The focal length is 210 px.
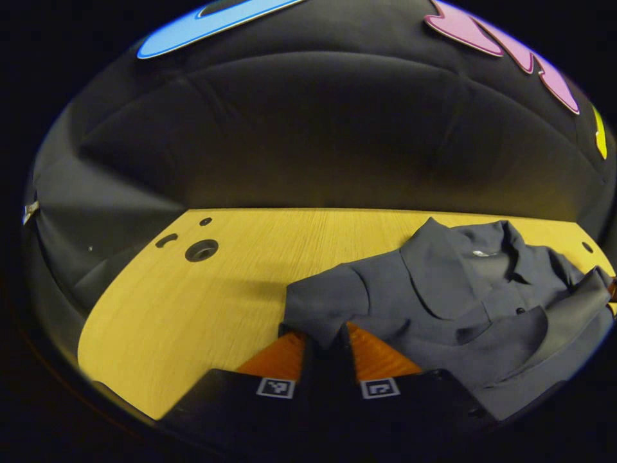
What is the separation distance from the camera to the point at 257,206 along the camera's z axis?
340 mm

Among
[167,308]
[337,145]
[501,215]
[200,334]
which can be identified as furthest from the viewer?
[501,215]

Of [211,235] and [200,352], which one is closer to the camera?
[200,352]

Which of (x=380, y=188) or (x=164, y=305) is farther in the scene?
(x=380, y=188)

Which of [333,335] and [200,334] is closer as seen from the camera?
[333,335]

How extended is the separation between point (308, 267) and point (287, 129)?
0.18 meters

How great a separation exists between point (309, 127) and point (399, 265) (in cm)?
20.0

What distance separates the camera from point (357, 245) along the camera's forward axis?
0.780ft

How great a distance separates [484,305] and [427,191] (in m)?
0.20

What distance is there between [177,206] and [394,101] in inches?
16.51

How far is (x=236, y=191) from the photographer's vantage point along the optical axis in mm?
314

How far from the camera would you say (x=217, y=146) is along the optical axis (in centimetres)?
24.2

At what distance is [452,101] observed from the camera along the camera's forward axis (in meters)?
0.14

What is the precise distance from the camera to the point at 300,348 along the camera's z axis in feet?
0.32

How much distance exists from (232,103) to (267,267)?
0.740 ft

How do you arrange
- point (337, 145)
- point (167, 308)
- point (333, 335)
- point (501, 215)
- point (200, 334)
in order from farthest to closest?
point (501, 215) → point (337, 145) → point (167, 308) → point (200, 334) → point (333, 335)

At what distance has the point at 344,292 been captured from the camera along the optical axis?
0.545ft

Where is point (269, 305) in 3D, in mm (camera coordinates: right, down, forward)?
(-37, 76, 176)

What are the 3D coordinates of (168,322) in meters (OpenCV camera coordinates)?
(-0.148, 0.103, 0.155)

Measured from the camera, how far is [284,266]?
0.22 m

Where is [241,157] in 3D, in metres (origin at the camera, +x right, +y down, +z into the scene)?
(-0.093, -0.115, 0.255)

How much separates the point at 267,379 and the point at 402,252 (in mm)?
193

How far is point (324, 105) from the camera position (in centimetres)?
18.6
